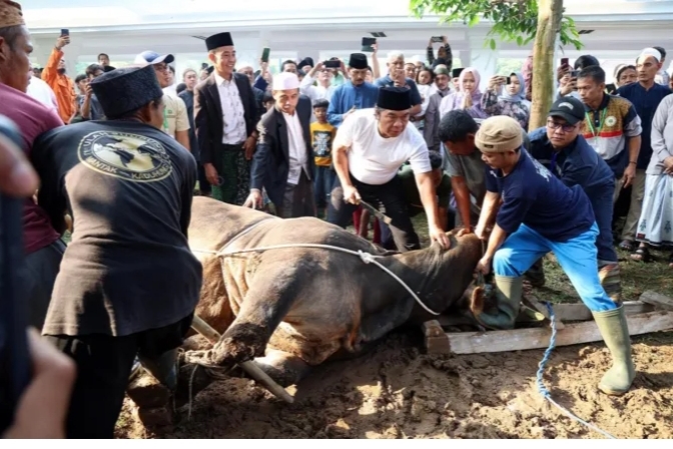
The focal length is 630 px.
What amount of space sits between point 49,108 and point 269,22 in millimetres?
14815

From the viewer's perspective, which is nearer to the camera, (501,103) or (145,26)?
(501,103)

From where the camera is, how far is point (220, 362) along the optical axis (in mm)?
2984

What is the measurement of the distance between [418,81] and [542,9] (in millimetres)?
3256

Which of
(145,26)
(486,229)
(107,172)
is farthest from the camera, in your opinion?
(145,26)

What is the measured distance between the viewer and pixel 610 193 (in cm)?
454

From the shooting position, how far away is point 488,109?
683 centimetres

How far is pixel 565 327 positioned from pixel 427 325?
95 cm

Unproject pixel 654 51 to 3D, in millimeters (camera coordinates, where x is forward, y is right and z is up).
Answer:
(6801, 3407, 1851)

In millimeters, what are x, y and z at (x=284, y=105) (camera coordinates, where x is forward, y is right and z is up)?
(5570, -453, 1041)

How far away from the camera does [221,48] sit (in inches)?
222

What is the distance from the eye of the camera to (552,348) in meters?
3.97

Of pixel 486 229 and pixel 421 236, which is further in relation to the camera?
pixel 421 236

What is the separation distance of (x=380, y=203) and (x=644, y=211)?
2733mm

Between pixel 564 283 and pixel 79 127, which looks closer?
pixel 79 127

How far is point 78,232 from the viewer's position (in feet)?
7.41

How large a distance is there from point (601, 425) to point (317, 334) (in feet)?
5.19

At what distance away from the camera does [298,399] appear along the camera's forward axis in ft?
11.6

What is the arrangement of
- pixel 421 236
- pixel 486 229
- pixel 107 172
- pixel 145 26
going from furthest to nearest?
pixel 145 26 → pixel 421 236 → pixel 486 229 → pixel 107 172

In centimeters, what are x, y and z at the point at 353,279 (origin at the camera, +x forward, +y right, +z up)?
(370, 10, -32)

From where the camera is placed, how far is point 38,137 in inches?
97.4

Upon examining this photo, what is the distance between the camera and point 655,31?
49.9ft

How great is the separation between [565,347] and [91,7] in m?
18.8
